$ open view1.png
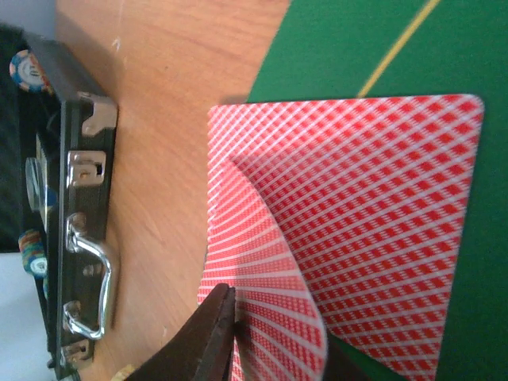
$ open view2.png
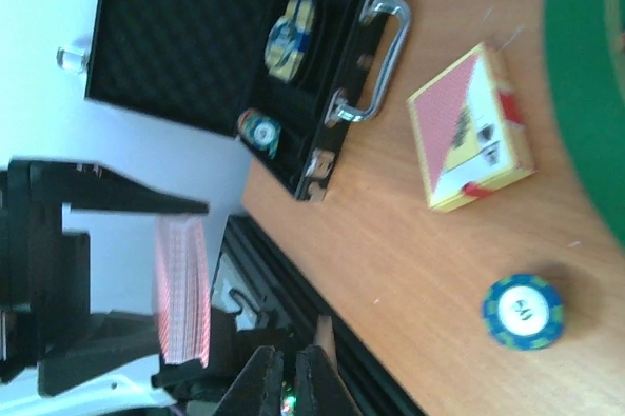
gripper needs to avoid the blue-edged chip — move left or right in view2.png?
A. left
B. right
A

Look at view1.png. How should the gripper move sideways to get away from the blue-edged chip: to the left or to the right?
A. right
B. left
A

